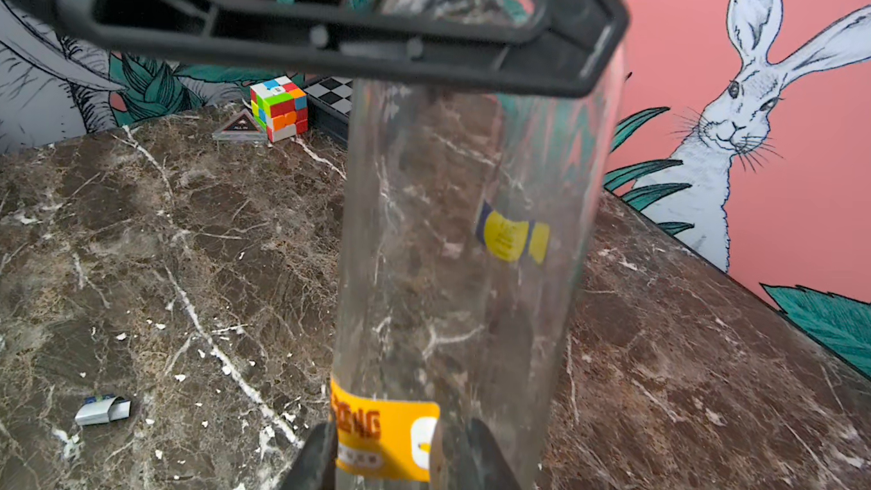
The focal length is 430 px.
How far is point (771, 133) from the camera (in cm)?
45.4
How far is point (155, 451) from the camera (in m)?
0.32
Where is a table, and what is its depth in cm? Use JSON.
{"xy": [118, 231], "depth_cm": 45.4}
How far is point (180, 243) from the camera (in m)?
0.45
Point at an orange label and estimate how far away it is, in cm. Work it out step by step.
Position in the image: (384, 433)
Opposite edges: (373, 477), (384, 400)
Span in pixels = √((384 - 373)² + (477 - 400)²) = 78 px
Real span ≈ 1.8 cm
Depth = focal length · real span / span in pixels = 430 · 1.8 / 78 = 9.9 cm
